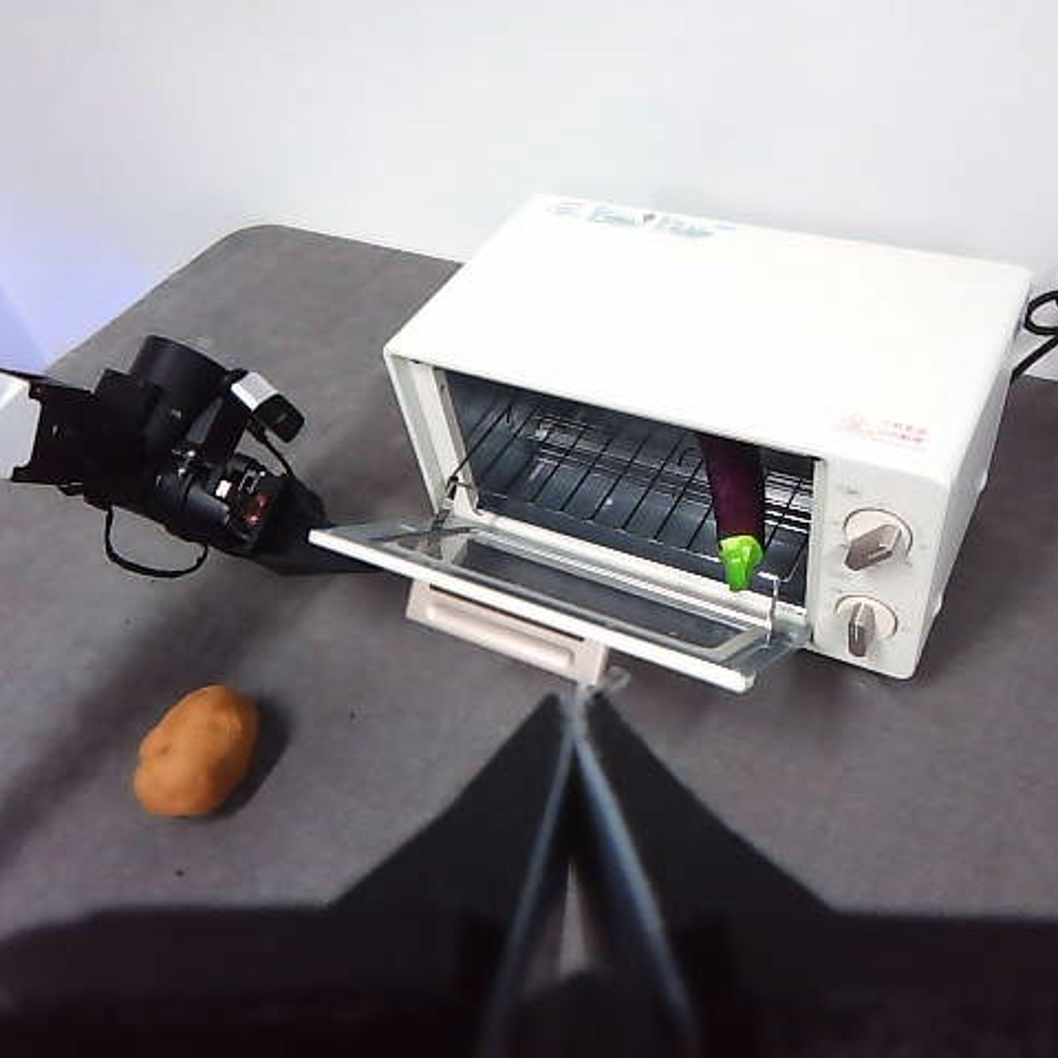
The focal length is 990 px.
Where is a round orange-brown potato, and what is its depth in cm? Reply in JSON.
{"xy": [197, 752], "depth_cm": 62.1}
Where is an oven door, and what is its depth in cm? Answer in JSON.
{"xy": [560, 578], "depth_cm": 72.4}
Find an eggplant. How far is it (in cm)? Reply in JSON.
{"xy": [735, 492], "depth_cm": 60.9}
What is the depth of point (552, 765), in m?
0.11
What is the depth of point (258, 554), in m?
0.67
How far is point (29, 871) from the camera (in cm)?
63.3
